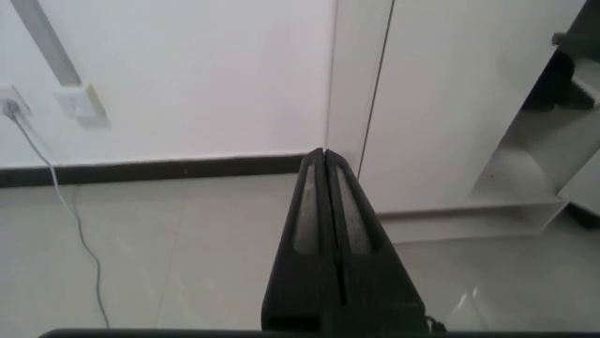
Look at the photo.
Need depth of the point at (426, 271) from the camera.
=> 621 mm.
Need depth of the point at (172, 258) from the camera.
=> 615 mm.
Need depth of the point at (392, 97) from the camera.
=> 396 mm.
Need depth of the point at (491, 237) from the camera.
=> 684 mm.
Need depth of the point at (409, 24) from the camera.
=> 335 mm.
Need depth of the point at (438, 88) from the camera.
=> 395 mm.
